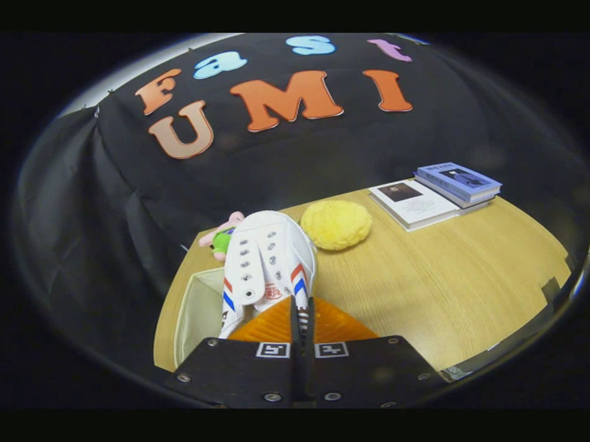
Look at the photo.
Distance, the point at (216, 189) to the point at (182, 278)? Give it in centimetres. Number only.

46.6

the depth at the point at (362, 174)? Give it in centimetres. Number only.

80.1

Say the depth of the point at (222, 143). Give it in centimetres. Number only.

71.2

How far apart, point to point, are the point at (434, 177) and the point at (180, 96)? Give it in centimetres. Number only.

100.2

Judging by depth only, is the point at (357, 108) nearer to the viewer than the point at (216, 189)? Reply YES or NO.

YES.

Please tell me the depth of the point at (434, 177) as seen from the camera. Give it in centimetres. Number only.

51.7

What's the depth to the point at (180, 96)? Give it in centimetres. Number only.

56.3

